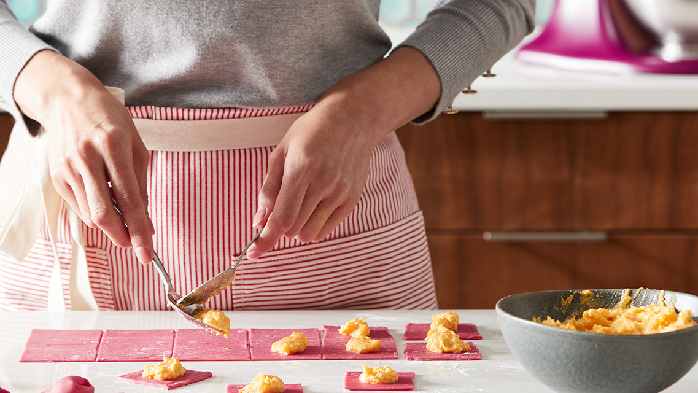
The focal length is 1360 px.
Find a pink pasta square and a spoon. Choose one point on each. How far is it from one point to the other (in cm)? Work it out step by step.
Pink pasta square: pixel (425, 328), depth ≈ 108.8 cm
Spoon: pixel (174, 299), depth ≈ 106.8 cm
Gap across the image ≈ 20.0 cm
Depth gap = 108.8 − 106.8 = 2.0 cm
Straight-line distance = √(gap across the image² + depth gap²) = √(20.0² + 2.0²) = 20.1 cm
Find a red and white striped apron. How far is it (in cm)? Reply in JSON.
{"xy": [202, 236], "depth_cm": 122.0}
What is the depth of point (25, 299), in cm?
127.3
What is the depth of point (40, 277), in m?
1.25
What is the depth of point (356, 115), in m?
1.12
